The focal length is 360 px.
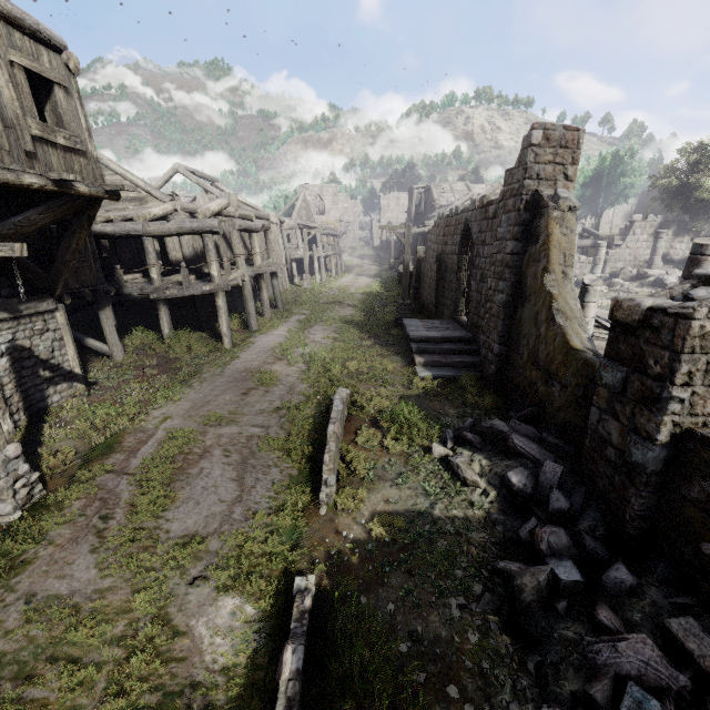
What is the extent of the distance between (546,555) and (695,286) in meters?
4.55

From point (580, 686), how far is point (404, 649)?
6.46 feet

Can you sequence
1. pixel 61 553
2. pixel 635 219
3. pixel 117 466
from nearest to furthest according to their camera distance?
pixel 61 553 < pixel 117 466 < pixel 635 219

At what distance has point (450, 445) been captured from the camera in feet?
26.5

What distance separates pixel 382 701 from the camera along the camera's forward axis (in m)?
3.81

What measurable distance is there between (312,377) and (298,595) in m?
6.89

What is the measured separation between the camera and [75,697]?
3918 mm

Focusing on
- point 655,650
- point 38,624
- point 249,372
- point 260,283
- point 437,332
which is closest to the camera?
point 655,650

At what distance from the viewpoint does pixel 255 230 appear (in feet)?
57.5

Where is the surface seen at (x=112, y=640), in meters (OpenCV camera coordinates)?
(-3.01, 3.54, 4.40)

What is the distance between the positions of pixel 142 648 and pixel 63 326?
928cm

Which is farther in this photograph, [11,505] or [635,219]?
[635,219]

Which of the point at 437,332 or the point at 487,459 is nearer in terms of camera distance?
the point at 487,459

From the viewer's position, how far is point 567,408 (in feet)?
23.9

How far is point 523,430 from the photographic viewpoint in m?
7.77

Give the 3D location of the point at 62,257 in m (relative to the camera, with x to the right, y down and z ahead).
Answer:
(-7.63, -2.53, 9.27)

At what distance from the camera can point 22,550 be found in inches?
218

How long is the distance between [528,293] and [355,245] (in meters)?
73.3

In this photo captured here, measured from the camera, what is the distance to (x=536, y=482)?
21.1ft

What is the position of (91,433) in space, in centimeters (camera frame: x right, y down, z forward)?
(-629, 187, 847)

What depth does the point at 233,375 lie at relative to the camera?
11.4 meters

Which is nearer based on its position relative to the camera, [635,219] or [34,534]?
[34,534]

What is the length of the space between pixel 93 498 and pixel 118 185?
716 cm
